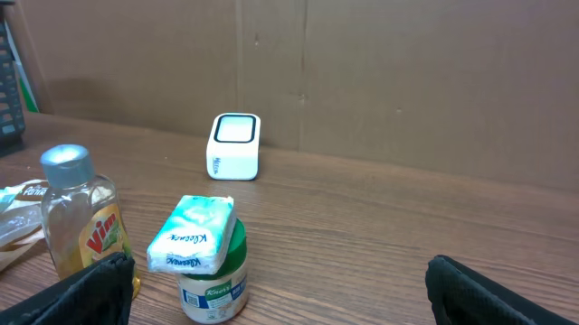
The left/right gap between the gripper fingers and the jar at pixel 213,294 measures 6.3 centimetres to the left.
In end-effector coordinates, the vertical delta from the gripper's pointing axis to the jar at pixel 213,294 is 13.8 centimetres down.
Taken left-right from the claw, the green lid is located 4.2 centimetres to the left.
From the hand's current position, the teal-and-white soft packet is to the left.
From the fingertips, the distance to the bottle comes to 21.7 centimetres.
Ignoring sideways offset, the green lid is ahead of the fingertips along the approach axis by 12.6 centimetres.
